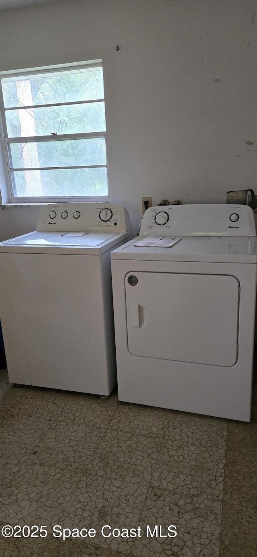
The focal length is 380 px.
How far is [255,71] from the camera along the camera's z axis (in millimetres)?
2123

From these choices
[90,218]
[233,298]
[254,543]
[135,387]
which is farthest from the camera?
[90,218]

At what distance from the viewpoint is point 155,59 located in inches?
90.2

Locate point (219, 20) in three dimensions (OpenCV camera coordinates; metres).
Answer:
(0.51, -1.44, 2.13)

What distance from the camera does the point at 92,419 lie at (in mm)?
1956

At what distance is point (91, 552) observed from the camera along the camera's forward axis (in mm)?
1275

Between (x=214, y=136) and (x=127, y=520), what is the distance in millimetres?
2024

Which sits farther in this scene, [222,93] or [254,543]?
[222,93]

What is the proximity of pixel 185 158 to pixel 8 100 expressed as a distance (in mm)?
1405

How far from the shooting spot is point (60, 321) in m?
2.09

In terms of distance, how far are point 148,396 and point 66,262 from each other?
0.82 meters

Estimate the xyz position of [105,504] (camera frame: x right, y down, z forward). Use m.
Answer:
(-0.09, 0.86, 1.45)

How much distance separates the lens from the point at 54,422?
195 cm

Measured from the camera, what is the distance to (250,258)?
1.62 meters

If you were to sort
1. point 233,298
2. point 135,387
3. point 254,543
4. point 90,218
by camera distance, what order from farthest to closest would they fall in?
1. point 90,218
2. point 135,387
3. point 233,298
4. point 254,543

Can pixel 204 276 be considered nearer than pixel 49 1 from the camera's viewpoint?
Yes

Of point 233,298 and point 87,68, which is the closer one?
point 233,298

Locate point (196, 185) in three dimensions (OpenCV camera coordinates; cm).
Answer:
(43, -59, 240)

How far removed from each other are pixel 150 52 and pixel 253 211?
1145 mm

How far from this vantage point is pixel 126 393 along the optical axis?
204cm

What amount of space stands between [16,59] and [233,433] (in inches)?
104

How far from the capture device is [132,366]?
199 centimetres

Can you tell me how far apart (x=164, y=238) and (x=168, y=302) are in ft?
1.53
